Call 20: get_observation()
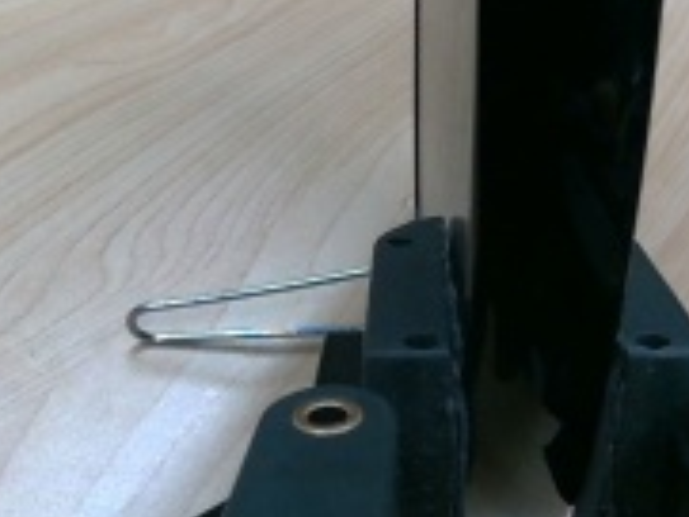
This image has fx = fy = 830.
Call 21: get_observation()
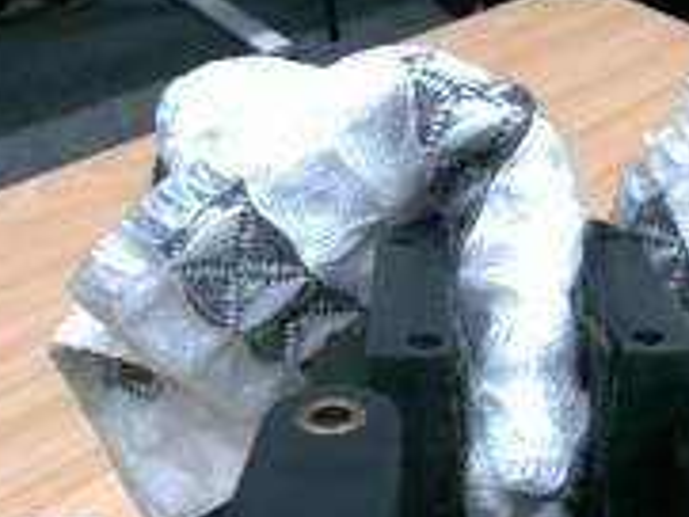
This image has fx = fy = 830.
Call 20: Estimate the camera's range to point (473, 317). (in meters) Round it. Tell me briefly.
Along the camera's viewing axis, point (473, 317) is 0.08 meters out.
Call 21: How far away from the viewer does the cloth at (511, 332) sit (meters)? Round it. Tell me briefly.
The cloth at (511, 332) appears at a camera distance of 0.09 meters.
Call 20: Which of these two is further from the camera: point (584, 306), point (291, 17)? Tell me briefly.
Of the pair point (584, 306) and point (291, 17), the one farther out is point (291, 17).
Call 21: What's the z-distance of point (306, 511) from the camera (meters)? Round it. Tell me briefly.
Looking through the camera, point (306, 511) is about 0.06 meters away.
